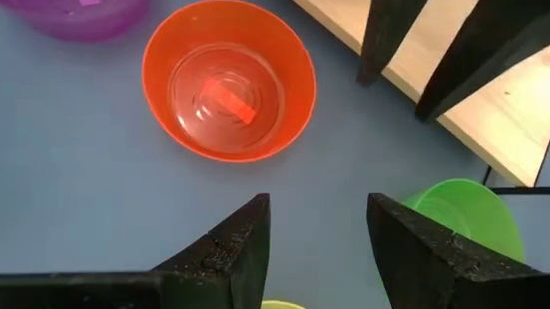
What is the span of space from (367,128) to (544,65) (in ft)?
0.640

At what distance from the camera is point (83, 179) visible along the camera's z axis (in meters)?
0.226

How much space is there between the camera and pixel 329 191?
276 millimetres

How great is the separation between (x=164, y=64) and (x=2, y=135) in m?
0.114

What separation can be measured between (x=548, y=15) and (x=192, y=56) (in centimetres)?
21.6

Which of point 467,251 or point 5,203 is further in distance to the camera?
point 5,203

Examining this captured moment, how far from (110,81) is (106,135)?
0.138 feet

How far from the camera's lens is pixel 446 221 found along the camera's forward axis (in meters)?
0.280

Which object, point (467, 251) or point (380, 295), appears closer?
point (467, 251)

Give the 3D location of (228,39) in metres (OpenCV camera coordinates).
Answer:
(-0.037, -0.091, 0.256)

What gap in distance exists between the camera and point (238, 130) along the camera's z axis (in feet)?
0.838

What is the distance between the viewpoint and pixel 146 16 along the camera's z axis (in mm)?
266

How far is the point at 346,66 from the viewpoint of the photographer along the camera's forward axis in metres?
0.305

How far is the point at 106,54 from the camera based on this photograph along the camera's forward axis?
0.250m

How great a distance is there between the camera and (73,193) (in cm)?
22.2

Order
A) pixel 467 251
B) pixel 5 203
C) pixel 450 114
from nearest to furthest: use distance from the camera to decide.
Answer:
pixel 467 251
pixel 5 203
pixel 450 114

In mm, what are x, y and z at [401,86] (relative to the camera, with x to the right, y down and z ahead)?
(106, -57, 264)
